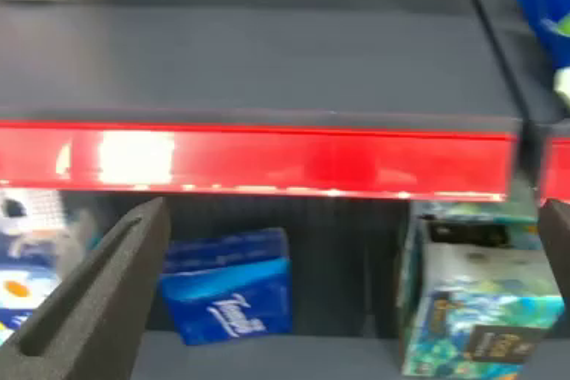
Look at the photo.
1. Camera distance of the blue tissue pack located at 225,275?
roughly 54.8 cm
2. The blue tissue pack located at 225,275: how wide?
roughly 14.5 cm
